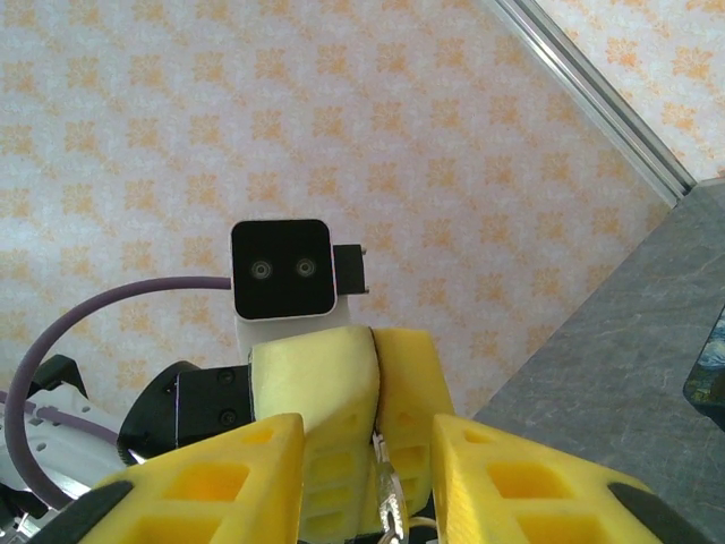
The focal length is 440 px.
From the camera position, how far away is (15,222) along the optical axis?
2.185ft

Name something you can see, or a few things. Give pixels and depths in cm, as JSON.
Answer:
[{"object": "key", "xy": [391, 490], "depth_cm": 9.2}]

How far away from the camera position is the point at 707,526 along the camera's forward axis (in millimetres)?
302

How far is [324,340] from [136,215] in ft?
2.224

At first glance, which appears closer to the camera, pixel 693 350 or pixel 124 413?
pixel 693 350

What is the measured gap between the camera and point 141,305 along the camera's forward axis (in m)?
0.684

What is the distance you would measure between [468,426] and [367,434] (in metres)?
0.024

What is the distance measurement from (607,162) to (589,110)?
89 mm

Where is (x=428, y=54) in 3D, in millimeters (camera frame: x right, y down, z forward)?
(97, -335, 692)

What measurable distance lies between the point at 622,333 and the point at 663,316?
1.93 inches

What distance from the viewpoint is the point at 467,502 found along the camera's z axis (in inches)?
2.42

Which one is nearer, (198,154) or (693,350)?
(693,350)

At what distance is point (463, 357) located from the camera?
0.721 meters

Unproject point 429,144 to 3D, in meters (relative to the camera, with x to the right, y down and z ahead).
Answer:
(0.099, -0.196, 0.699)

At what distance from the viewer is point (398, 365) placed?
0.318 feet

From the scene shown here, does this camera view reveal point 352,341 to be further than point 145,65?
No

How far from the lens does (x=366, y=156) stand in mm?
694

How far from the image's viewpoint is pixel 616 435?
16.44 inches
